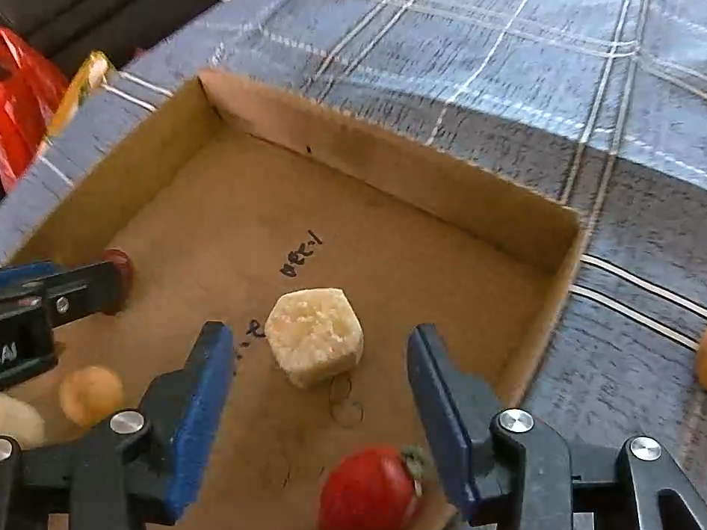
<question>Width of the pale yellow chunk located at column 315, row 333 please. Round it.</question>
<answer>~0.03 m</answer>
<question>Depth reading at the pale yellow chunk located at column 315, row 333? Round it.</question>
<answer>~0.15 m</answer>
